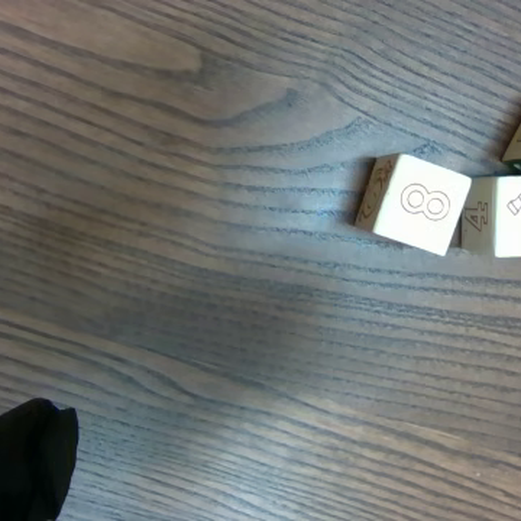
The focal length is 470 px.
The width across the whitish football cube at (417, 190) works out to 4 centimeters.
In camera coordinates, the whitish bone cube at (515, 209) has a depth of 18 centimeters.
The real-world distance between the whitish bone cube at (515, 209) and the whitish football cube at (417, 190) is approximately 4 centimeters.
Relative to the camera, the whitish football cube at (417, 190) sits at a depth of 17 centimeters.
